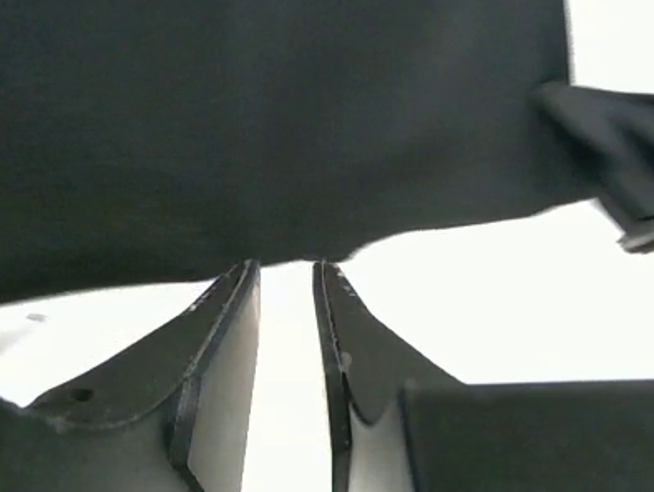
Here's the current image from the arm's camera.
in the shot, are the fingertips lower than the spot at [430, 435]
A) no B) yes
A)
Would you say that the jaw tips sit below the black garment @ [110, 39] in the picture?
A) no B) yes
B)
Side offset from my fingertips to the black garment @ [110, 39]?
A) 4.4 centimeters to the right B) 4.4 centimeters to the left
B)
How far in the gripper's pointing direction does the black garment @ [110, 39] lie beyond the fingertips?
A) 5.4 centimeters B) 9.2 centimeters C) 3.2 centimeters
A)
